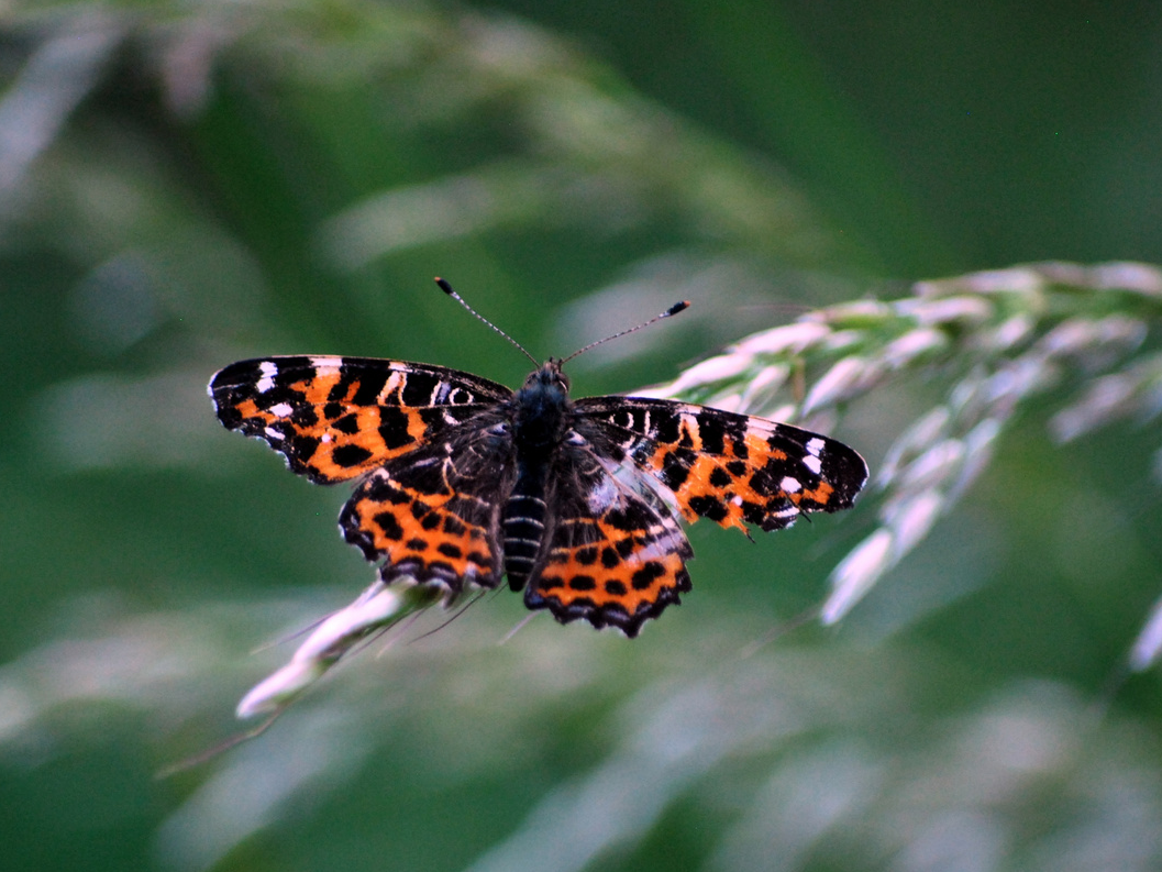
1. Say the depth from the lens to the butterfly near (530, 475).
Close to 3 in.
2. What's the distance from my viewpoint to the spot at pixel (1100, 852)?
The spot at pixel (1100, 852) sits about 3 in away.
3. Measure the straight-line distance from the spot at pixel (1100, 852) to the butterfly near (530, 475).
Around 2 in.
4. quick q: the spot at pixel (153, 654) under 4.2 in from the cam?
Yep.
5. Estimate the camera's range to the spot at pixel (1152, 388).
Roughly 2 in.
